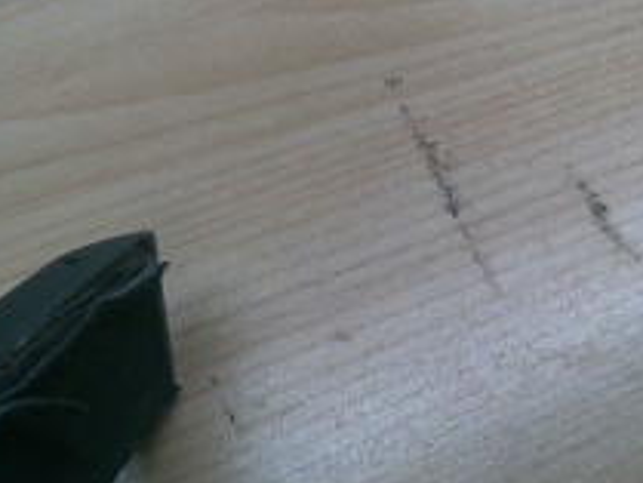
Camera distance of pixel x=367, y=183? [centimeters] Roughly 11.2 centimeters.
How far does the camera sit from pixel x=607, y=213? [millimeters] 103 millimeters or so.
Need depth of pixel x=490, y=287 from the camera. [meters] It's about 0.101 meters away.
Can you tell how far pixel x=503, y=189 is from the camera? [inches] Roughly 4.3 inches.
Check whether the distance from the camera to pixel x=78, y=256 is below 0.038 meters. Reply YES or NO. NO
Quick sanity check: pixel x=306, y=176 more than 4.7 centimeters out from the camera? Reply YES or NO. YES
